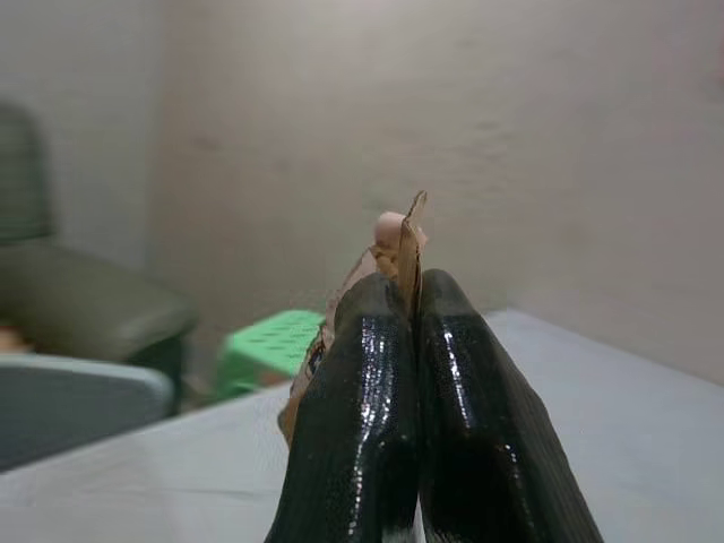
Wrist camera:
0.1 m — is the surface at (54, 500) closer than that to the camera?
No
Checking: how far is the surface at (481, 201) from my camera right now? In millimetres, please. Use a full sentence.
The surface at (481, 201) has a depth from the camera of 861 mm.
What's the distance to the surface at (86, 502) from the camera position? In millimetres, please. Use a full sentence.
The camera sees the surface at (86, 502) at a depth of 235 mm.
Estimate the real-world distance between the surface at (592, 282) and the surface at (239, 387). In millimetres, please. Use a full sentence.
The Euclidean distance from the surface at (592, 282) to the surface at (239, 387) measures 640 mm.
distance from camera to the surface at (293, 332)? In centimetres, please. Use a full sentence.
The surface at (293, 332) is at a depth of 84.6 cm.
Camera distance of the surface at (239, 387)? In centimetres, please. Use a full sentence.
From the viewpoint of this photo, the surface at (239, 387) is 76.4 cm away.
